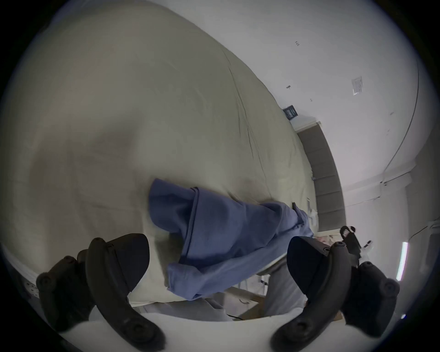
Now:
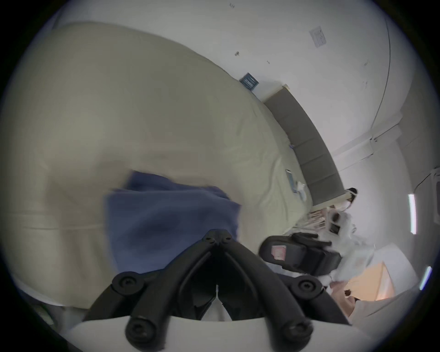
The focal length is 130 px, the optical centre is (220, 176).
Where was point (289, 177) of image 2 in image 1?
[308, 204]
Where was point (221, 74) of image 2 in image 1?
[275, 102]
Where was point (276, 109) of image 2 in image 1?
[307, 141]
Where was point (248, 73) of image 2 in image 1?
[292, 105]
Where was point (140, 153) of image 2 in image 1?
[259, 177]
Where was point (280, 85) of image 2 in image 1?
[314, 121]
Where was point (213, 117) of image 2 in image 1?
[279, 152]
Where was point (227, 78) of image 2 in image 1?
[278, 108]
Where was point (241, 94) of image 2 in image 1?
[287, 126]
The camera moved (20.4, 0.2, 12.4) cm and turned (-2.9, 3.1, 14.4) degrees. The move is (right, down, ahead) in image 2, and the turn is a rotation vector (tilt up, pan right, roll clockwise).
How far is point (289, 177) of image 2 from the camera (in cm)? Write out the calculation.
Same point in image 1: (308, 204)
Lens distortion: too large to triangulate
Depth: about 68.9 cm
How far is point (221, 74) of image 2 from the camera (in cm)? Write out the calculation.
Same point in image 1: (275, 102)
Lens distortion: too large to triangulate
Depth: about 69.1 cm
